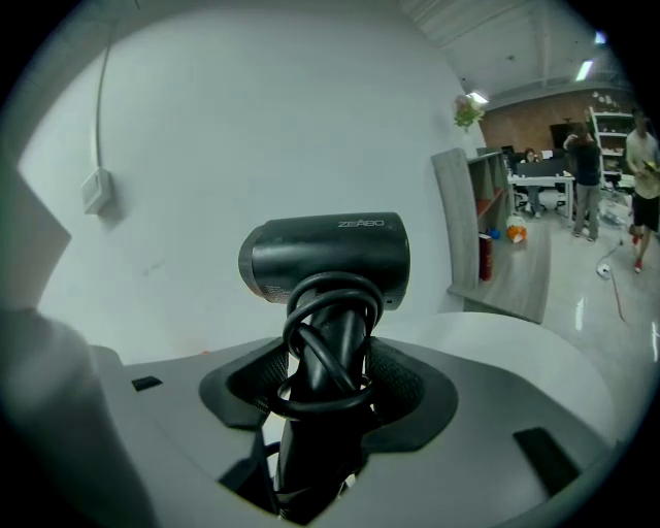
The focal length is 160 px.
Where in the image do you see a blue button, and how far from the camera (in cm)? I don't see the blue button anywhere in the frame.
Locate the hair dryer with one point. (325, 259)
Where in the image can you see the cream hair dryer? I can't see the cream hair dryer here.
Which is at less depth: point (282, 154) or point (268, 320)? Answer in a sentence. Between point (282, 154) and point (268, 320), the lens is nearest to point (282, 154).
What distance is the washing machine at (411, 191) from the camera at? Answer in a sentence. I can't find the washing machine in this picture.
